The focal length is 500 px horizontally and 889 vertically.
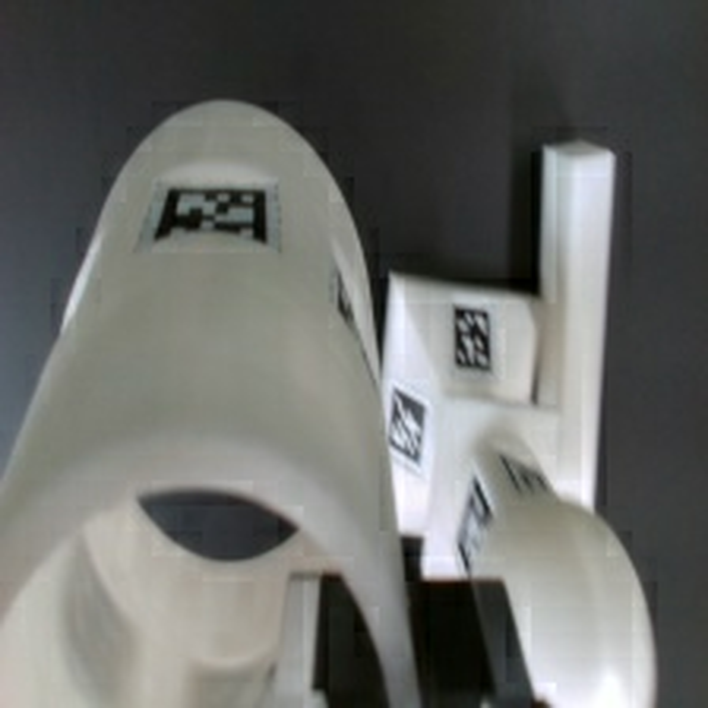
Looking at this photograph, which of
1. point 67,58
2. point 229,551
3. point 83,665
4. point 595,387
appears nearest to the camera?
point 83,665

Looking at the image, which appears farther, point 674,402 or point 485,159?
point 674,402

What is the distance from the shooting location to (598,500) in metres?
0.315

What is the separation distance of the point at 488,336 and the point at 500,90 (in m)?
0.072

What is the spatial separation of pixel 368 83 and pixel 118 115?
12.0 cm

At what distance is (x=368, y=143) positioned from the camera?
25.6 cm

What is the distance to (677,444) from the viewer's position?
0.315 metres

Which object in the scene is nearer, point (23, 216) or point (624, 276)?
point (23, 216)

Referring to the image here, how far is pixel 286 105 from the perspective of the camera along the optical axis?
0.811ft

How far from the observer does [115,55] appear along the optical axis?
0.233 metres

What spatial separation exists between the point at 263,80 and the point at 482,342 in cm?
13.4

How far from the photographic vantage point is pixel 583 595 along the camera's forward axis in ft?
0.543

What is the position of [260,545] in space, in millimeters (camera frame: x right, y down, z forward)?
(-57, 64, 289)

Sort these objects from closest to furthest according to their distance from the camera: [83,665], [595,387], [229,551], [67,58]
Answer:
[83,665] → [67,58] → [595,387] → [229,551]

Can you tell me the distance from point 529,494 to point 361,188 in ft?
0.406

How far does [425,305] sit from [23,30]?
0.666 ft

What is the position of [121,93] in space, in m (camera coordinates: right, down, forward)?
(-0.112, -0.068, 0.237)

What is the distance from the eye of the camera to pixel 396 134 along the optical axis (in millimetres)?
257

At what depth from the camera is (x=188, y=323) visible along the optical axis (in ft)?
0.223

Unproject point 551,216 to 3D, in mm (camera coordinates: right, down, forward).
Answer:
(102, -39, 264)

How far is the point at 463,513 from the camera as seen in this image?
22.0 cm

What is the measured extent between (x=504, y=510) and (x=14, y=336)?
0.238 meters
